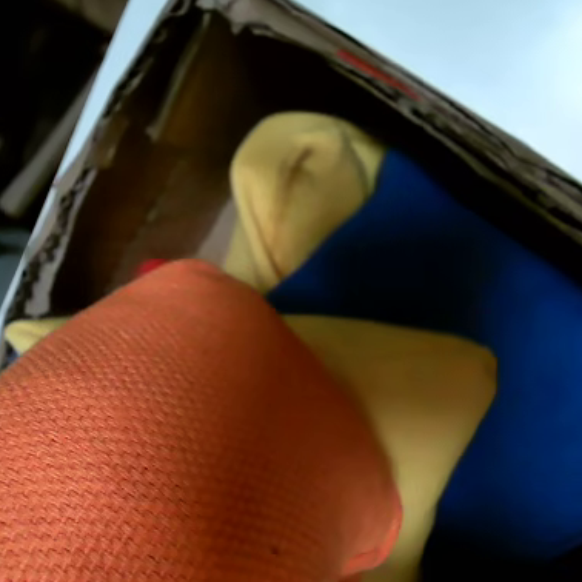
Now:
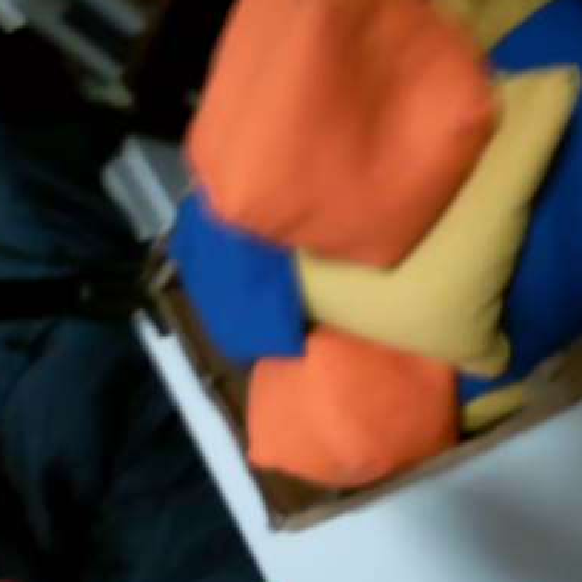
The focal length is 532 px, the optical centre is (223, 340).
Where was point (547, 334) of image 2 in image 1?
[476, 568]
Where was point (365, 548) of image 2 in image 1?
out of view
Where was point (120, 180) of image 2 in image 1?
out of view
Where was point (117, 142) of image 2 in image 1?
out of view
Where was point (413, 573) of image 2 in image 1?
out of view
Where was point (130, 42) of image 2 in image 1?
out of view
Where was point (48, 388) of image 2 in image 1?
out of view
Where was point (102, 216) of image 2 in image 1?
out of view
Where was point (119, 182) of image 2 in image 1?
out of view
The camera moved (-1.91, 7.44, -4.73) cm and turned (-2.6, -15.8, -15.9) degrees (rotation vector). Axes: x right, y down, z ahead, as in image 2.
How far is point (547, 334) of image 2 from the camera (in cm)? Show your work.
Match in image 1: (476, 568)
Lens distortion: small
Corrected for the turn = (476, 568) rotated by (2.6, 15.8, 15.9) degrees = (590, 668)
Disparity in y = 668 - 334 = 334 px
Pixels from centre = 668 - 340 = 328 px
Depth = (focal length * move down - pixels from centre * move ahead) / disparity = (532 * 7.44 - 328 * (-4.73)) / 334 = (3958.08 - (-1551.44)) / 334 = 5509.52 / 334 = 16.5 cm
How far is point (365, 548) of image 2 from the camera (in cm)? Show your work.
Match in image 1: out of view, so can't triangulate
Estimated depth ~ 29.4 cm
